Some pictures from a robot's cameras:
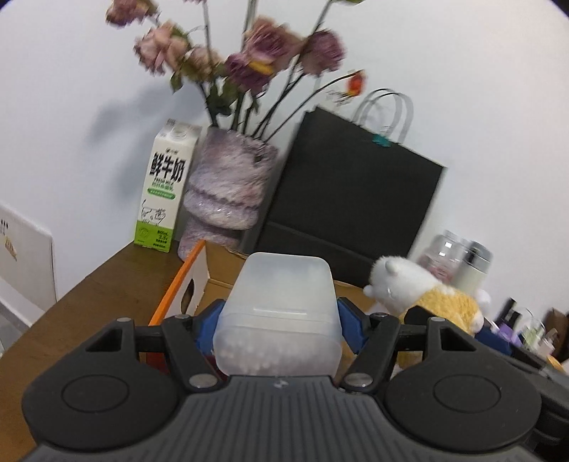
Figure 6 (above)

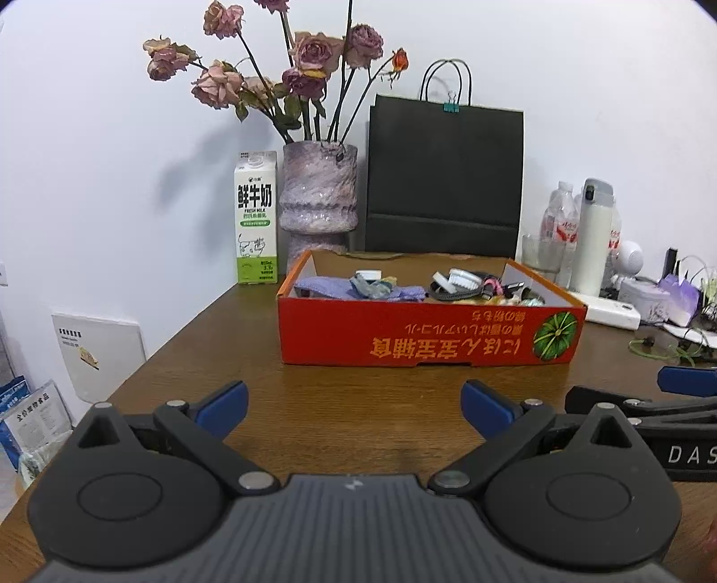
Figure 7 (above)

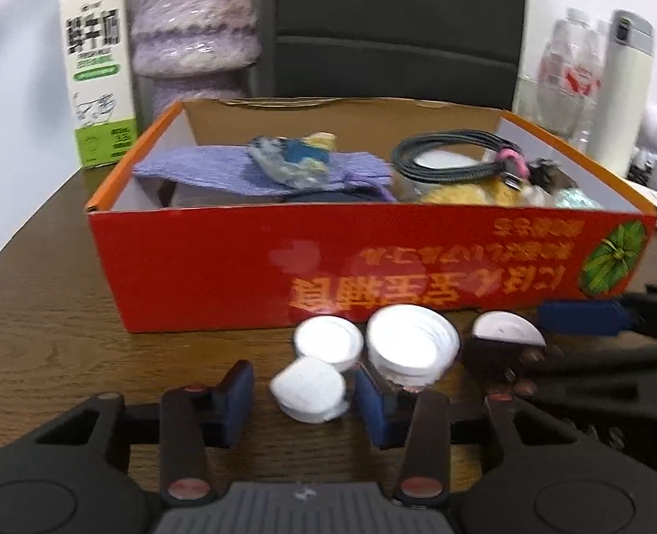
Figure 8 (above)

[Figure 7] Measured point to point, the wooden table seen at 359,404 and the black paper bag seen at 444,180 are 38.5 centimeters apart.
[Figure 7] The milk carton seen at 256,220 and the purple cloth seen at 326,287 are 25.6 centimeters apart.
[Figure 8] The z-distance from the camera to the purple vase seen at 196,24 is 29.5 centimeters.
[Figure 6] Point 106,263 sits 35.7 centimeters from the camera.
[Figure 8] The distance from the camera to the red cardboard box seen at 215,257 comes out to 16.3 centimeters.
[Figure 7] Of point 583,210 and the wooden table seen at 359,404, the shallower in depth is the wooden table seen at 359,404.
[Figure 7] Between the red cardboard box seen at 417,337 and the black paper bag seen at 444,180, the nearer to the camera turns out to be the red cardboard box.
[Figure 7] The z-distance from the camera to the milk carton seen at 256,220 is 54.0 centimeters.
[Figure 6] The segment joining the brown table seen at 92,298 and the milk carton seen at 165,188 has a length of 22.1 centimeters.
